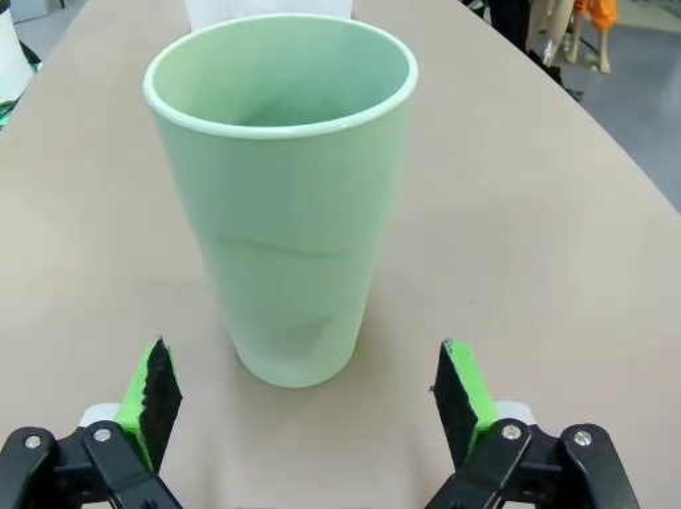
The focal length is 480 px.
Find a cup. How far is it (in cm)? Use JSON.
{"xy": [280, 204], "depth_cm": 13.5}
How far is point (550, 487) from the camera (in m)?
0.08
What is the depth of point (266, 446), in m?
0.21
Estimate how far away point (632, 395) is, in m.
0.21
